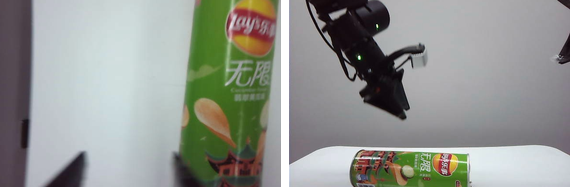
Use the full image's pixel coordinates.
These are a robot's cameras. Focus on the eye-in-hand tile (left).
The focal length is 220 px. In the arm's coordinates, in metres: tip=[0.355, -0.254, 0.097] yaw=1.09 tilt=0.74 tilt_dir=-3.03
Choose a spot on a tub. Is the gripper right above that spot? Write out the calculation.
Tub: at (234, 77)
Spot straight below the gripper: (180, 133)
Error right in the image: about 0.037 m
Error up in the image: about 0.040 m
Image right, in the arm's axes = (cos(yaw), sin(yaw)) = (cos(1.09), sin(1.09)) = (0.462, 0.887)
Image up, in the arm's axes = (-sin(yaw), cos(yaw)) = (-0.887, 0.462)
Move = error right * image right + error up * image up = 0.037 * (0.462, 0.887) + 0.040 * (-0.887, 0.462) = (-0.018, 0.051) m
Goal = tip + move = (0.355, -0.254) + (-0.018, 0.051) = (0.337, -0.203) m
Length of the move = sqrt((-0.018)^2 + 0.051^2) = 0.054 m
Lined up (within 0.02 m)? 0.054 >= 0.02, so no
